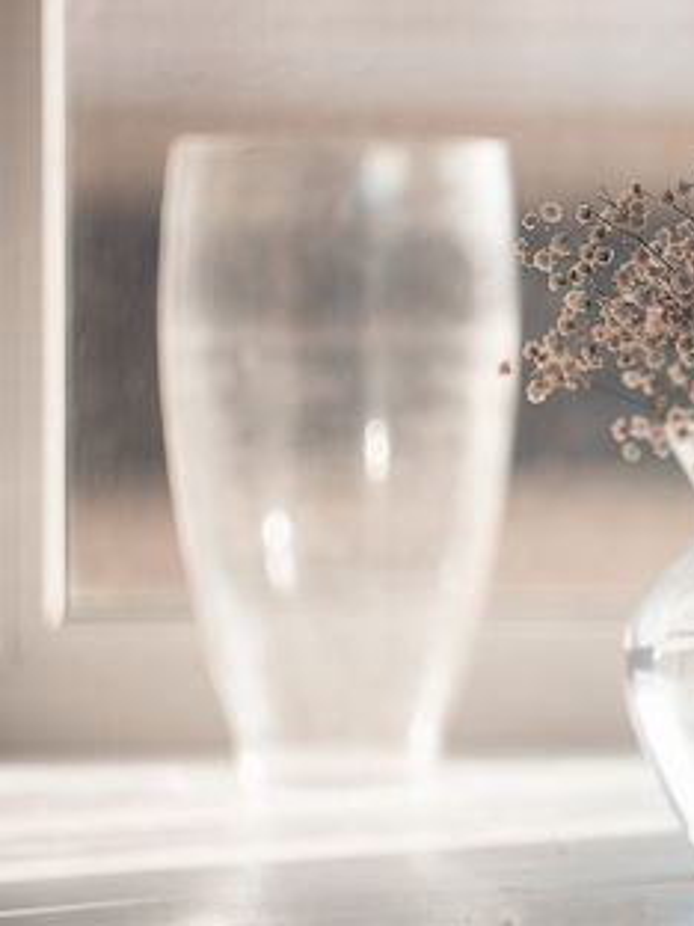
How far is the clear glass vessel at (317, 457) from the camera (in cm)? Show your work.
Edge pixels: (345, 138), (345, 779)
Real size ≈ 22.5 cm
Apparent size = 779 - 138 = 641 px
Focal length ≈ 4580 px
Depth = focal length * real size / apparent size = 4580 * 22.5 / 641 = 160.8 cm
